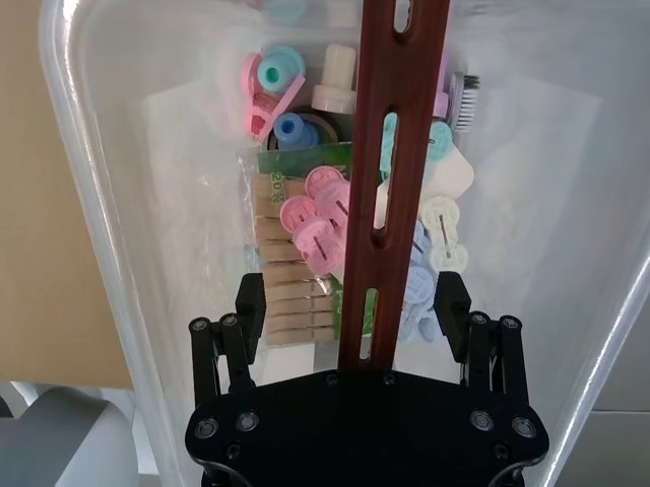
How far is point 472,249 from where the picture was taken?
290 millimetres

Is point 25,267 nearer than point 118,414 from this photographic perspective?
Yes

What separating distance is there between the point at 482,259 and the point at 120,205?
0.801 ft

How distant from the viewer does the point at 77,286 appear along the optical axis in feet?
1.270

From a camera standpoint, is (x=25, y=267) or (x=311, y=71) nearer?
(x=311, y=71)

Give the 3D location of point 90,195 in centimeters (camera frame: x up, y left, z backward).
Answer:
(1.7, 8.1, -13.8)

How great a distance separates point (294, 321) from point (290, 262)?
1.93 inches

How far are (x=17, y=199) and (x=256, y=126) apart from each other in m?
0.244

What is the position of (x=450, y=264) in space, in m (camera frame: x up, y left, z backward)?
(-0.013, -0.084, -0.262)

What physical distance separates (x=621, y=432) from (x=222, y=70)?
140.9 cm

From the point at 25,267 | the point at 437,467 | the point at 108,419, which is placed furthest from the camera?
the point at 108,419

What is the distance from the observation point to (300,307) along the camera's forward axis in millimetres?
296

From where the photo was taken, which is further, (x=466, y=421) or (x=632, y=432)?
(x=632, y=432)

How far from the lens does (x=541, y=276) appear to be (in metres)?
0.294

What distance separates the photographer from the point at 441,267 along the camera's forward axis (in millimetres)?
263

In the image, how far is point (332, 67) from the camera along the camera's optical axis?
0.227 m

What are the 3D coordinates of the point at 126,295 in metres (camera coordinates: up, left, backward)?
(-0.020, 0.077, -0.155)

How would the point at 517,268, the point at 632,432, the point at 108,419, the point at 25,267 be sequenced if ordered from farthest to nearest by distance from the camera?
the point at 632,432
the point at 108,419
the point at 25,267
the point at 517,268

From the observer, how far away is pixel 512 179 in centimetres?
26.7

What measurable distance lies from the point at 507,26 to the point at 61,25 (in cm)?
22.1

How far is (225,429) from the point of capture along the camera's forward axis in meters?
0.109

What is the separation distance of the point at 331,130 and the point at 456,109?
0.077 m

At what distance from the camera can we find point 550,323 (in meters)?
0.307
